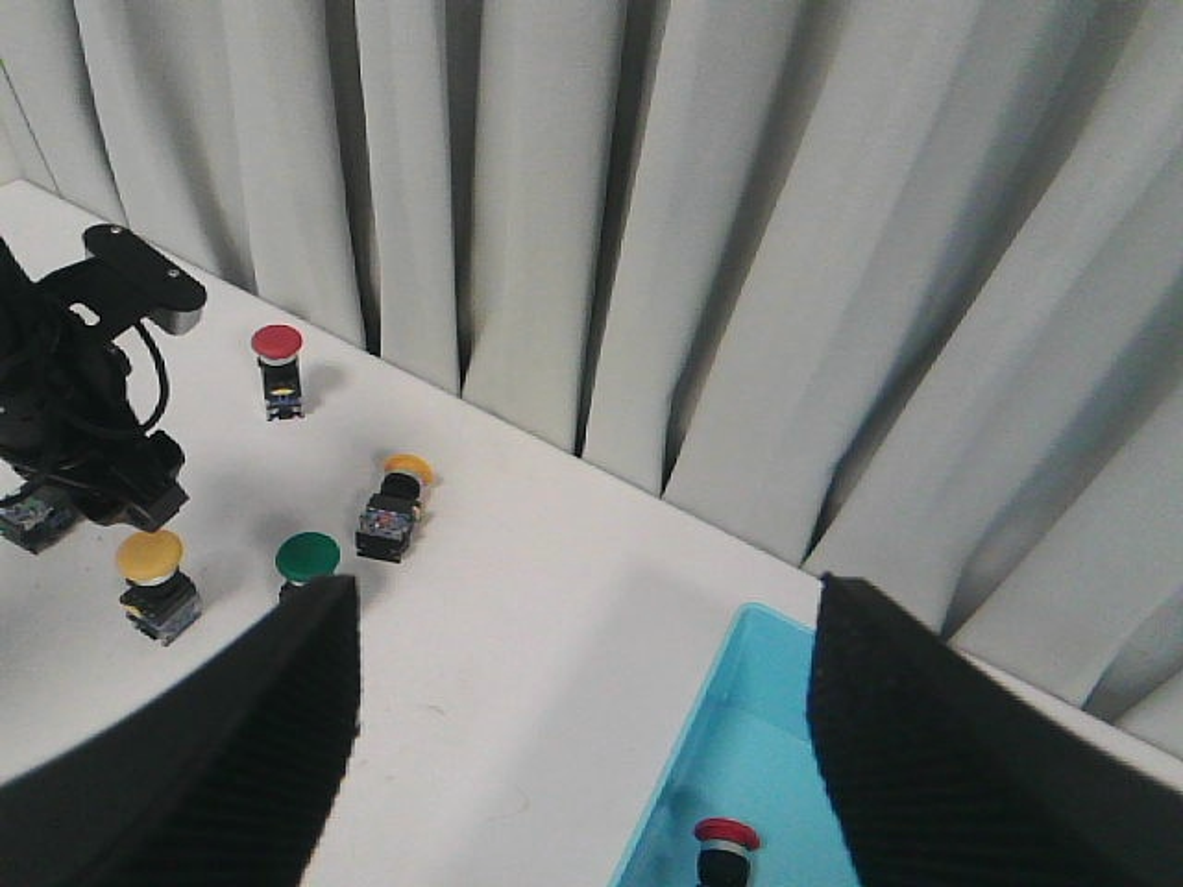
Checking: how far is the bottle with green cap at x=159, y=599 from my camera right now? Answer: 23 inches
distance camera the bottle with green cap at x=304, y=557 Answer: 23 inches
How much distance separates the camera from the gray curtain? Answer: 21 inches
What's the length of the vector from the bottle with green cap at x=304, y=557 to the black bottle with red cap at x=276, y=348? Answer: 8 inches
